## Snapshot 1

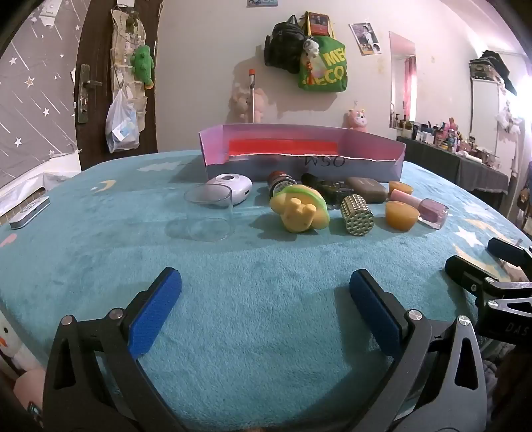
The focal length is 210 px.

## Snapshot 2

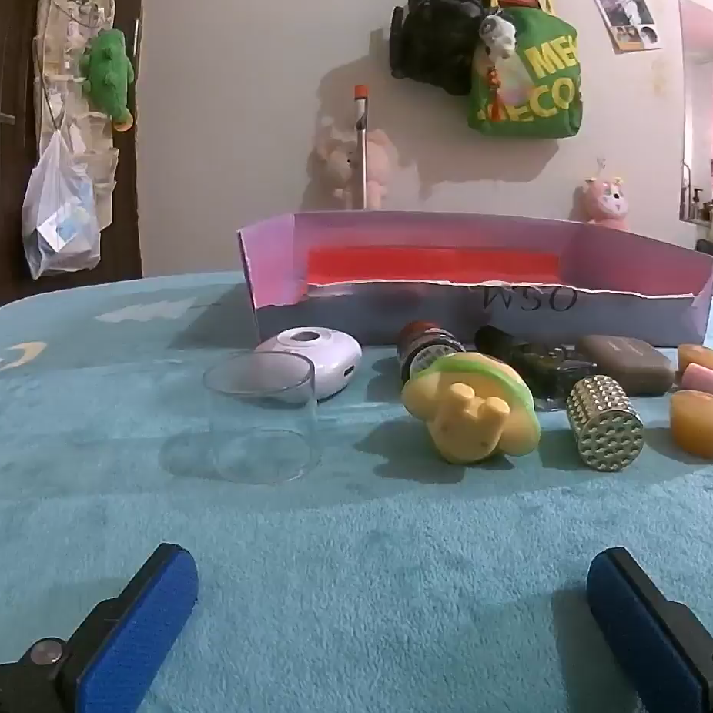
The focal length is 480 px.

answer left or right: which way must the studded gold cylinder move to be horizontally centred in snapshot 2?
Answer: left
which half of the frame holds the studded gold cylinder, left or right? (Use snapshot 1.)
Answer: right
